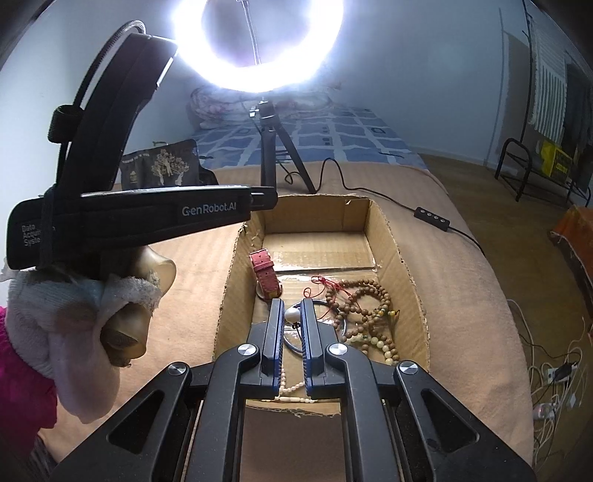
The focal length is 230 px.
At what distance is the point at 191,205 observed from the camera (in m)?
0.081

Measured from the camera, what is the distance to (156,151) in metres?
0.345

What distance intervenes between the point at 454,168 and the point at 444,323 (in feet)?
5.238

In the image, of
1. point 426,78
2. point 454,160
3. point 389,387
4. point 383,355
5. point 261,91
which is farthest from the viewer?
point 454,160

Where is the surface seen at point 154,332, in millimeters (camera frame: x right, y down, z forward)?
(-175, 109, 238)

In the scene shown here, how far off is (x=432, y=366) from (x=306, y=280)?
7.29 inches

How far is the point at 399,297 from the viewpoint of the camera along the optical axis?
21.4 centimetres

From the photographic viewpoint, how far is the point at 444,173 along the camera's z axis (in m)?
1.224

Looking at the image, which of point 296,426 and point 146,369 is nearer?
point 296,426

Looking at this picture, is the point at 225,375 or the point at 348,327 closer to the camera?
the point at 225,375

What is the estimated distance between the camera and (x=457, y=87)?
100.2cm

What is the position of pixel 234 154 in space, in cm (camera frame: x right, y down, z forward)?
(-18.1, -29.2, 67.0)

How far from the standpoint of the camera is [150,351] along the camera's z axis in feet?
0.715

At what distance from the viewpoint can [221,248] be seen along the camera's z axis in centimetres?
34.2

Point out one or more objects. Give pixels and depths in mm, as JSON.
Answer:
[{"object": "red watch strap", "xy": [266, 274], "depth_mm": 229}]

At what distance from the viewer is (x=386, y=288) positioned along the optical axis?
9.68 inches

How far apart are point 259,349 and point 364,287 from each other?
205mm

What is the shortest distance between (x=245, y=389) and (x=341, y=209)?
0.288 metres
